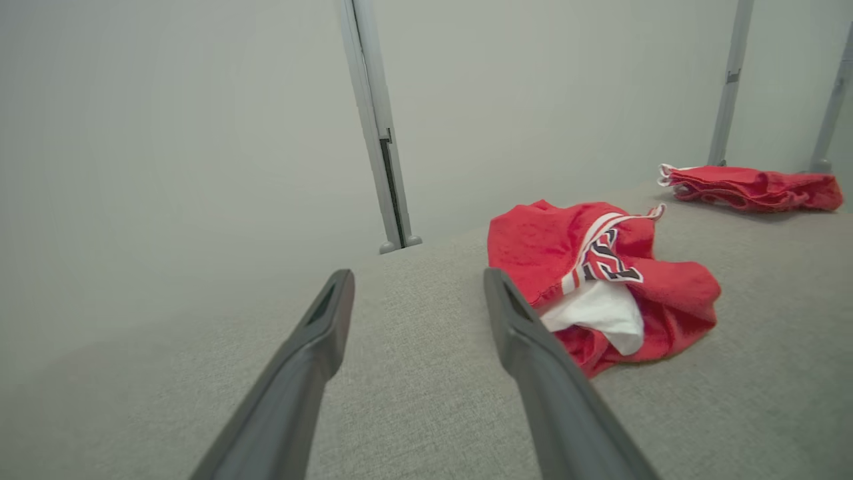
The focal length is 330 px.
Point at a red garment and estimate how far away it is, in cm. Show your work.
Location: (750, 189)
Edges: (749, 210), (752, 169)
Apparent size = √((752 - 749)² + (210 - 169)²) = 41 px
Physical size ≈ 5.0 cm
Distance from the camera = focal length · physical size / apparent size = 330 · 5.0 / 41 = 40.2 cm
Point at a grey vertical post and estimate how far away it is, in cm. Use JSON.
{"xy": [736, 52], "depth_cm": 82.9}
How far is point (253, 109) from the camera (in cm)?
61.5
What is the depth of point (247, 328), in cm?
34.5
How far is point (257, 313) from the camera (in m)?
0.369
